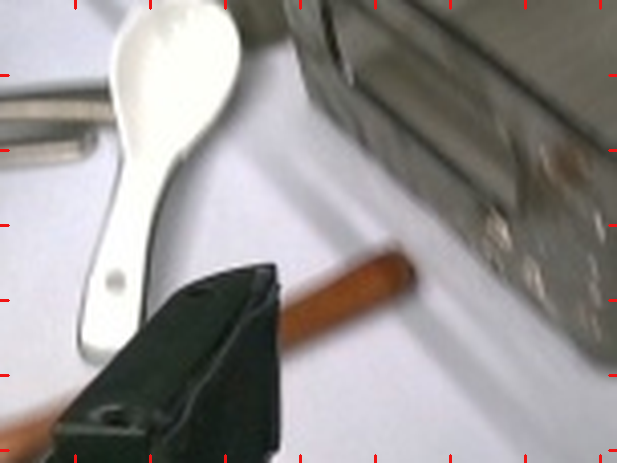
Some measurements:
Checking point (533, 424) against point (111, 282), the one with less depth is point (533, 424).
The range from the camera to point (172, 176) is 29.2cm.
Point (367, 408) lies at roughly 22.2cm from the camera.
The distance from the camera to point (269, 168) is 28.5cm.
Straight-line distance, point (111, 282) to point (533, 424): 12.1cm.
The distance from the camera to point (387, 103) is 24.3cm.
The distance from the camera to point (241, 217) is 27.4cm.
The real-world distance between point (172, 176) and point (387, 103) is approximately 8.2cm.
